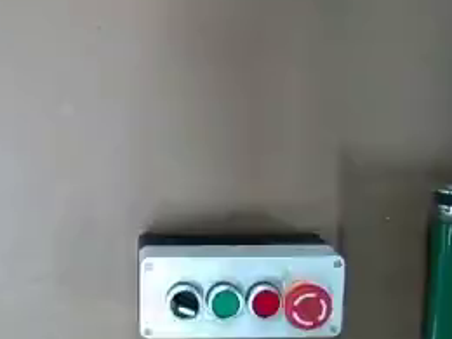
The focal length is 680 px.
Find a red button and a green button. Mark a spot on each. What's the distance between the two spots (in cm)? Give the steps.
Red button: at (308, 305), depth ≈ 54.6 cm
Green button: at (223, 299), depth ≈ 55.2 cm
Gap across the image ≈ 6.8 cm
Depth gap = 55.2 − 54.6 = 0.6 cm
Distance = √(gap across the image² + depth gap²) = √(6.8² + 0.6²) = 6.8 cm
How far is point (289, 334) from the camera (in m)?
0.558
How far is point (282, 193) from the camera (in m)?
0.617
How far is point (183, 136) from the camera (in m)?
0.608
